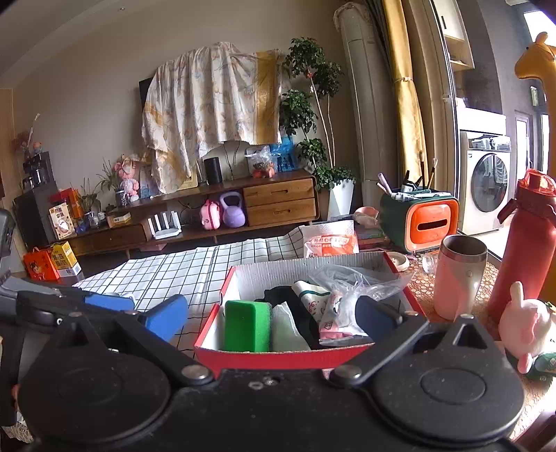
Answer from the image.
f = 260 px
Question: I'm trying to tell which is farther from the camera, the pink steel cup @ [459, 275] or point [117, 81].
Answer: point [117, 81]

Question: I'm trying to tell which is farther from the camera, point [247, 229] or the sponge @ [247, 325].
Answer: point [247, 229]

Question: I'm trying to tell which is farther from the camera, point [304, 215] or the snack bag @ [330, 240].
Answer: point [304, 215]

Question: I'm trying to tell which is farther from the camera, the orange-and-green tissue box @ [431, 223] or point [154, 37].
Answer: point [154, 37]

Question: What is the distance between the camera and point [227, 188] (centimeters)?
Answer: 183.7 cm

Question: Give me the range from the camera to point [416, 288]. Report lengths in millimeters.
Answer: 475 mm

